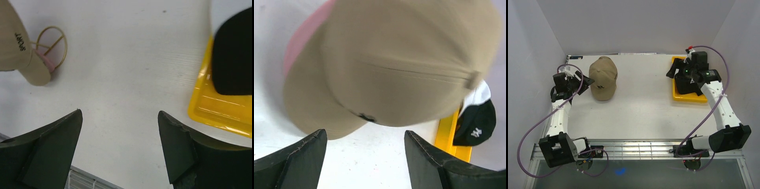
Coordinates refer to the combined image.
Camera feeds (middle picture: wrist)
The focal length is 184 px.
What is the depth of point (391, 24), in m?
0.15
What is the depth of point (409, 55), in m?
0.15
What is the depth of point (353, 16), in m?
0.16
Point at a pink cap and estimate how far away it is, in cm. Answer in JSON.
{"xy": [303, 36], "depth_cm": 22.6}
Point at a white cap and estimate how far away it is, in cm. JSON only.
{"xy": [480, 93], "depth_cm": 68.8}
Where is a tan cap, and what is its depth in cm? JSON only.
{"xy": [403, 61], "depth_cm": 14.9}
